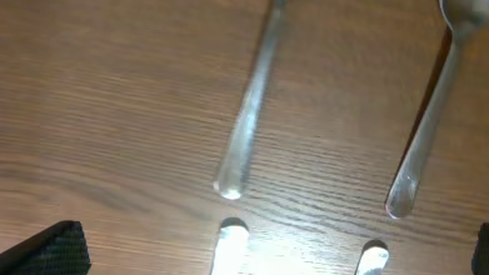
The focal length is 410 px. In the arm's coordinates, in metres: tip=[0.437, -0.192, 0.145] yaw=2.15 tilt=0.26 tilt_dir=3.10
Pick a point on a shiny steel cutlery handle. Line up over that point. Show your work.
Shiny steel cutlery handle: pixel (234, 168)
Going straight down, the gripper lands at: (238, 97)
Error right in the image ≈ -0.003 m
Error up in the image ≈ -0.045 m
Image right, in the arm's axes = (cos(yaw), sin(yaw)) = (cos(2.15), sin(2.15)) = (-0.547, 0.837)
Image up, in the arm's axes = (-sin(yaw), cos(yaw)) = (-0.837, -0.547)
Move = error right × image right + error up × image up = -0.003 × (-0.547, 0.837) + (-0.045) × (-0.837, -0.547) = (0.039, 0.022) m
Goal = tip + move = (0.437, -0.192) + (0.039, 0.022) = (0.476, -0.170) m
Distance to move = √(0.039² + 0.022²) = 0.045 m
Lined up to begin with (within 0.02 m)? 0.045 ≥ 0.02, so no
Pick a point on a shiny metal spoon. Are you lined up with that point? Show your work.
Shiny metal spoon: pixel (373, 261)
Going straight down, the gripper lands at: (238, 97)
Error right in the image ≈ 0.091 m
Error up in the image ≈ -0.119 m
Image right, in the arm's axes = (cos(yaw), sin(yaw)) = (cos(2.15), sin(2.15)) = (-0.547, 0.837)
Image up, in the arm's axes = (-sin(yaw), cos(yaw)) = (-0.837, -0.547)
Move = error right × image right + error up × image up = 0.091 × (-0.547, 0.837) + (-0.119) × (-0.837, -0.547) = (0.050, 0.141) m
Goal = tip + move = (0.437, -0.192) + (0.050, 0.141) = (0.487, -0.051) m
Distance to move = √(0.050² + 0.141²) = 0.150 m
Lined up (within 0.02 m)? 0.150 ≥ 0.02, so no
